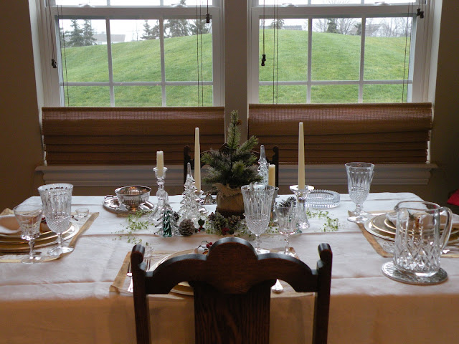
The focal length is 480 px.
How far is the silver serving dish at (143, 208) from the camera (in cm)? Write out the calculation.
Opposite edges: (102, 202), (152, 210)
Real size: about 18.8 cm
Size in the image = sqrt((152 - 102)^2 + (210 - 202)^2) = 51 px
Distance = focal length * real size / size in the image = 480 * 18.8 / 51 = 176.9 cm
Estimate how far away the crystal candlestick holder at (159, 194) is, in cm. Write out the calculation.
Opposite edges: (163, 168), (159, 220)
Real size: about 17.9 cm
Size in the image = sqrt((163 - 159)^2 + (220 - 168)^2) = 52 px
Distance = focal length * real size / size in the image = 480 * 17.9 / 52 = 165.2 cm
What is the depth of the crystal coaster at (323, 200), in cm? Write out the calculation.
Opposite edges: (306, 199), (340, 199)
Real size: about 13.1 cm
Size in the image = 340 - 306 = 34 px
Distance = focal length * real size / size in the image = 480 * 13.1 / 34 = 184.9 cm
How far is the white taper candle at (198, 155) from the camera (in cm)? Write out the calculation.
Opposite edges: (197, 127), (197, 191)
Real size: about 23.4 cm
Size in the image = 191 - 127 = 64 px
Distance = focal length * real size / size in the image = 480 * 23.4 / 64 = 175.5 cm
